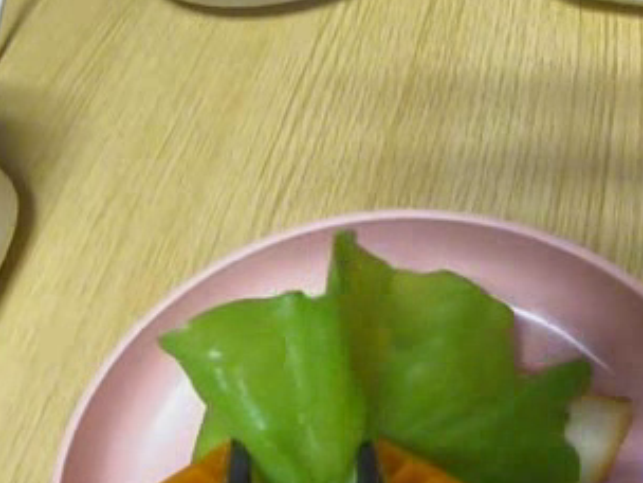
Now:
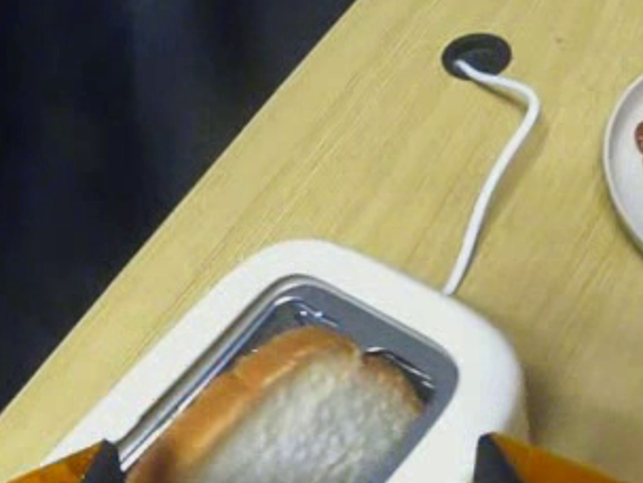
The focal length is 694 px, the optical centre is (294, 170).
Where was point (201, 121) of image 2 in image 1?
out of view
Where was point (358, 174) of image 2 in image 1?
out of view
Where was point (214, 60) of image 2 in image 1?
out of view
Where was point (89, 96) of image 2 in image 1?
out of view
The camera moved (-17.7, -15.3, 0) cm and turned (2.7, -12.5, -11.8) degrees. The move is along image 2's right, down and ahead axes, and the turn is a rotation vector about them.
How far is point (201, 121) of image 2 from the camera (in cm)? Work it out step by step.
Match in image 1: out of view, so can't triangulate
Estimated depth ≈ 98.9 cm
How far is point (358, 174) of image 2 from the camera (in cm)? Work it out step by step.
Match in image 1: out of view, so can't triangulate
Estimated depth ≈ 50.4 cm
